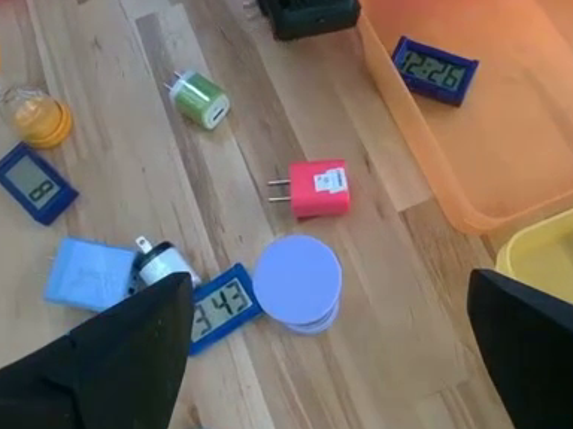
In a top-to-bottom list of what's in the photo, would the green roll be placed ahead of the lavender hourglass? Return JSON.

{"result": "yes"}

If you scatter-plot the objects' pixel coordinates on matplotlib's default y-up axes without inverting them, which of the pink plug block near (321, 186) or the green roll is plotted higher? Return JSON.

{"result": "the pink plug block"}

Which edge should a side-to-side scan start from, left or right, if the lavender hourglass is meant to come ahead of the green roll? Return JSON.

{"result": "right"}

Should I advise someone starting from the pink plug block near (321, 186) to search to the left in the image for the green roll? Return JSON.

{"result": "yes"}

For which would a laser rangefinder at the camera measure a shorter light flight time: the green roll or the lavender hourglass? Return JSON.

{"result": "the lavender hourglass"}

